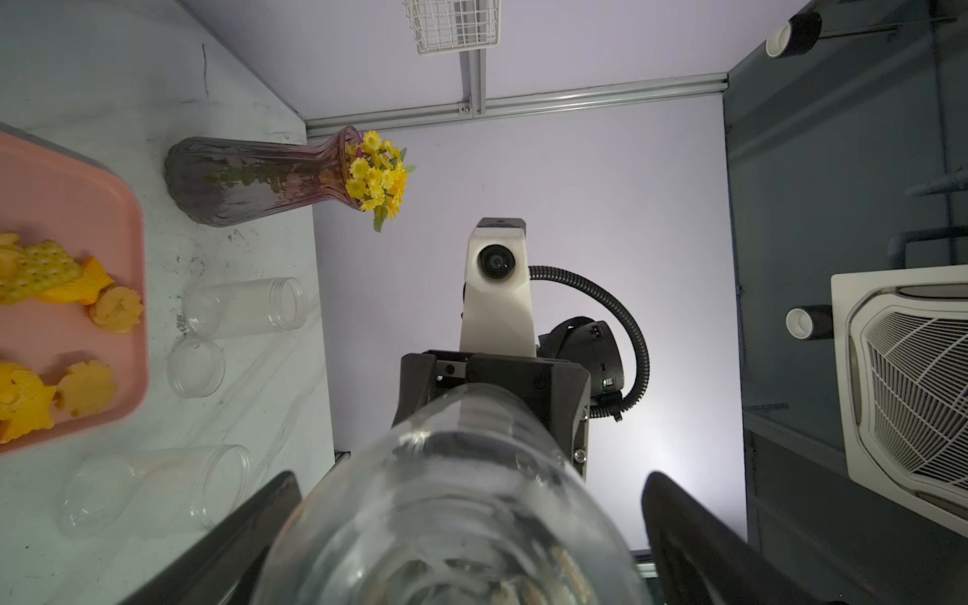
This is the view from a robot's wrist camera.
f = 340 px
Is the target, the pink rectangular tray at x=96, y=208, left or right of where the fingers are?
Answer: Left
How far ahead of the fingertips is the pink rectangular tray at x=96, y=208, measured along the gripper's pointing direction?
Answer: 10.2 in
